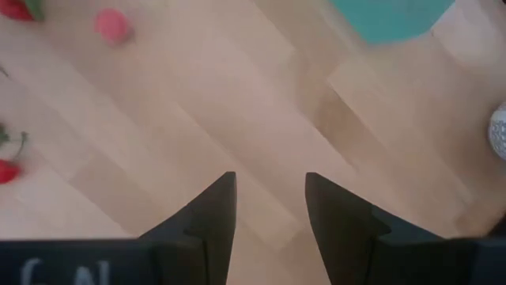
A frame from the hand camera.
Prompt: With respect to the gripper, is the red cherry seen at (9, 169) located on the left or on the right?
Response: left

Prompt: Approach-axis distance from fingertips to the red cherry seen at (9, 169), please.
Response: about 13.3 cm

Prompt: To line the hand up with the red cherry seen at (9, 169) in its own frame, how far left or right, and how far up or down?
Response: left: 25.5 cm, then down: 5.7 cm

